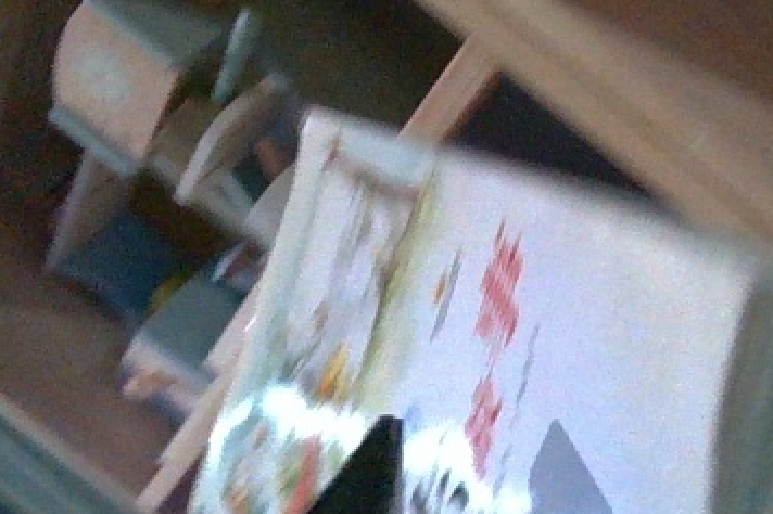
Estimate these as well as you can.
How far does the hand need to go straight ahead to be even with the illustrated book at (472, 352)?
Approx. 24mm.
